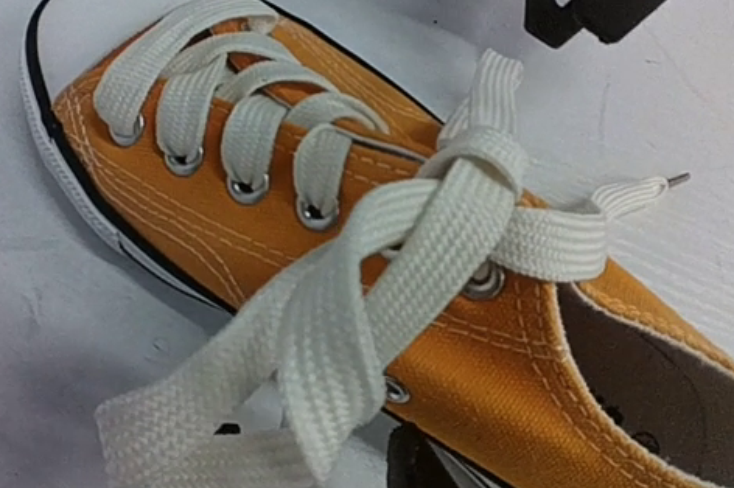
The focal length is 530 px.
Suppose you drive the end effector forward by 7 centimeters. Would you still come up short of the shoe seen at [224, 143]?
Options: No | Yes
No
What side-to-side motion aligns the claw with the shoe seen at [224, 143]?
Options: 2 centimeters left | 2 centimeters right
2 centimeters left
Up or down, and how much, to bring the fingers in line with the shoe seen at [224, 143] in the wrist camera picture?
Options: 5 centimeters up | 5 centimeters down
5 centimeters up
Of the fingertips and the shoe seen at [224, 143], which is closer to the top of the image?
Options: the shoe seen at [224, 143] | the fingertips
the shoe seen at [224, 143]
